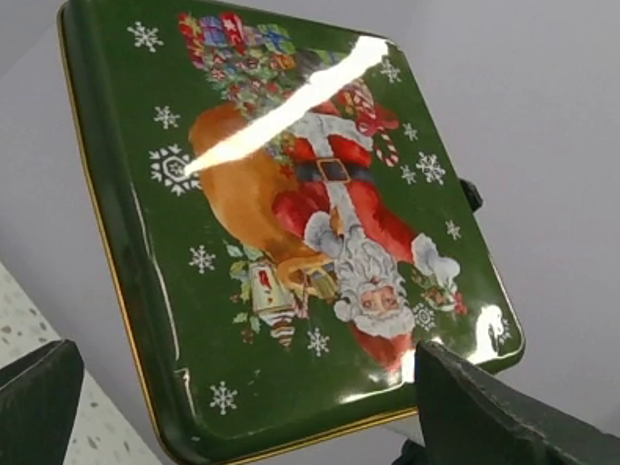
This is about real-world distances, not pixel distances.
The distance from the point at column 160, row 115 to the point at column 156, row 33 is 3.6cm.
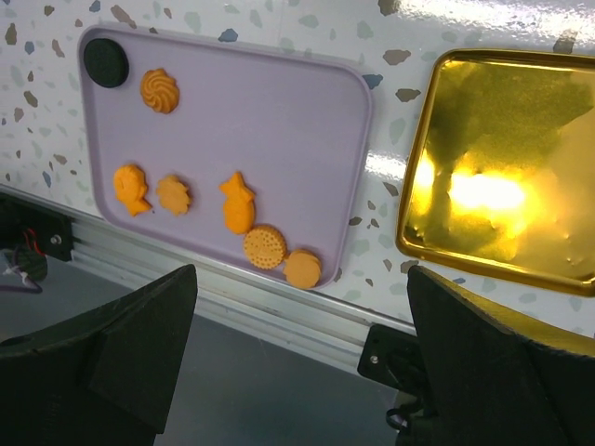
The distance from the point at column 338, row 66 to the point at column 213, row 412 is 49.2cm.
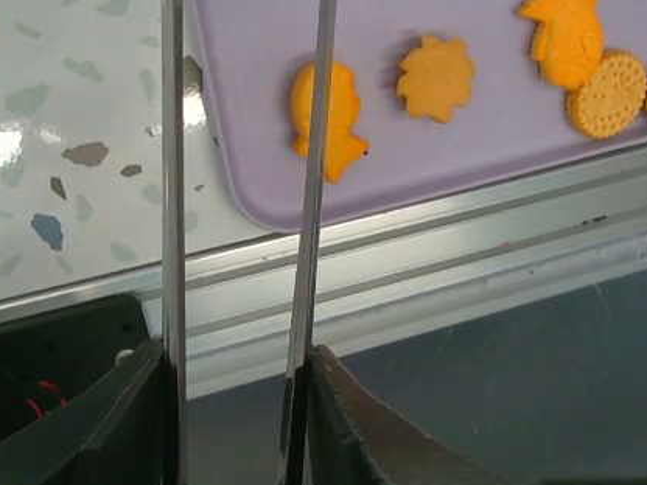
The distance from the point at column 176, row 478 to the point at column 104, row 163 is 19.6cm.
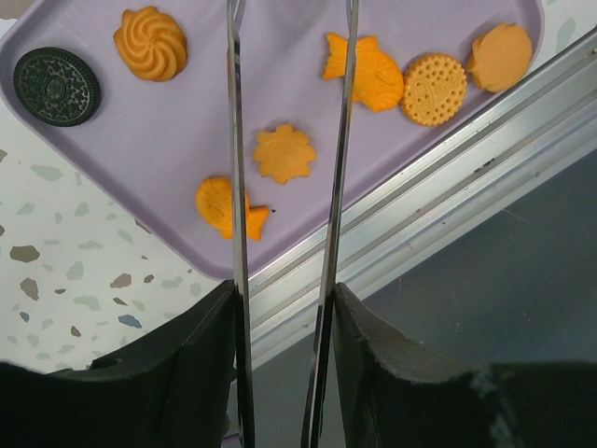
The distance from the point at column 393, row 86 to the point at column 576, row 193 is 20.7cm.
